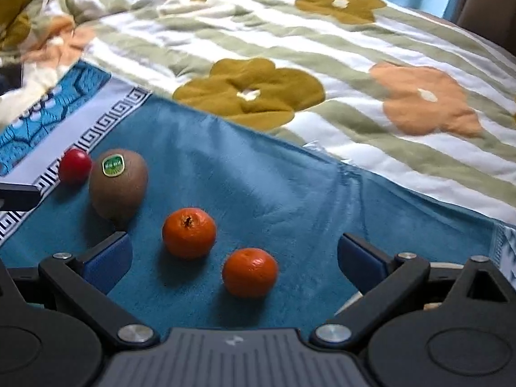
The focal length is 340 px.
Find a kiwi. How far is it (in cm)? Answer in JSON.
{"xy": [119, 174], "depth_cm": 25.4}
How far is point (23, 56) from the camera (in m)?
0.820
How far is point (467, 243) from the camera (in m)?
0.242
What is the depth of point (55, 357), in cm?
4.5
